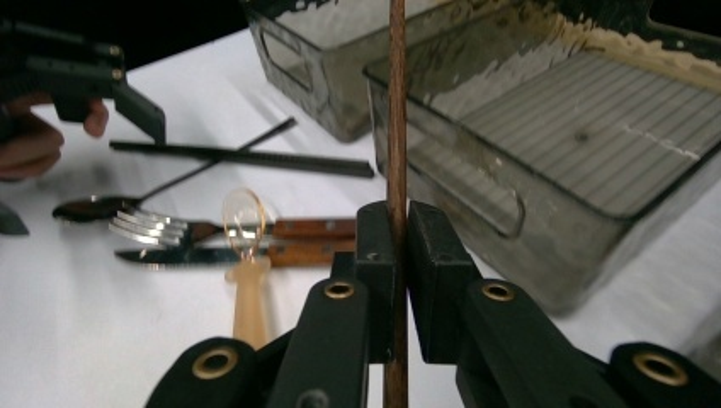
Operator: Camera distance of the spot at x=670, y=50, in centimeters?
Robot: 29.4 cm.
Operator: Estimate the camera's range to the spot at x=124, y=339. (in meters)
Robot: 0.200 m.
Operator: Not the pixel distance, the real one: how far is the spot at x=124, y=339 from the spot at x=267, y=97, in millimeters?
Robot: 237 mm.
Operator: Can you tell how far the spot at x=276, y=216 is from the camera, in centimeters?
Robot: 24.7 cm.
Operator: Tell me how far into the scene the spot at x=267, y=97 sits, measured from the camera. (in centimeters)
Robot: 35.4 cm.
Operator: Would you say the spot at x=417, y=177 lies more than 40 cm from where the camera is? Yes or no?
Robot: No.
